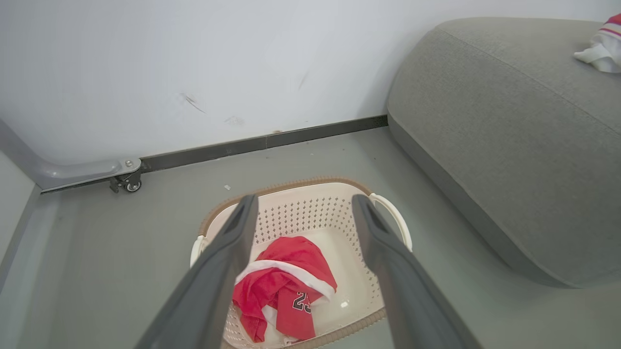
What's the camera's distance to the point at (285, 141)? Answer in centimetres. ~68.1 cm
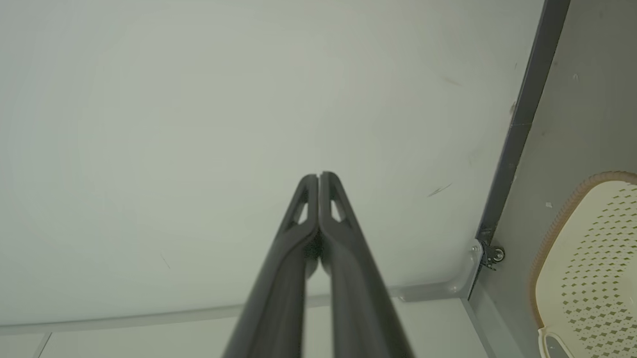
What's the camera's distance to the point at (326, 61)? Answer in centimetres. ~51.1 cm
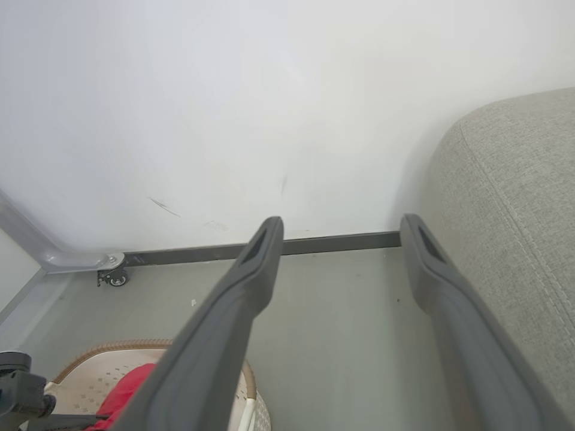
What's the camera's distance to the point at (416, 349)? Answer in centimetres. ~44.9 cm
